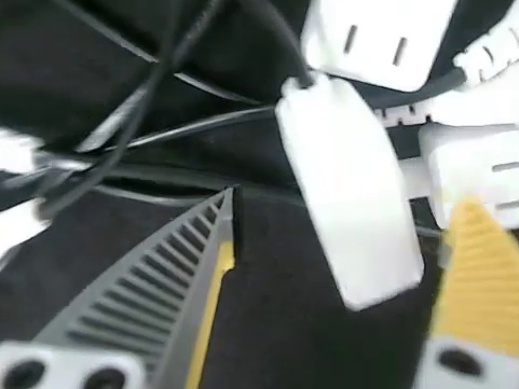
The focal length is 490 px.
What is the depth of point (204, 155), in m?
0.14
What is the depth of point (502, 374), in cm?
7.4
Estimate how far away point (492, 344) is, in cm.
8.4
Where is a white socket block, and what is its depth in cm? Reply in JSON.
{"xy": [346, 186], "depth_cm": 10.4}
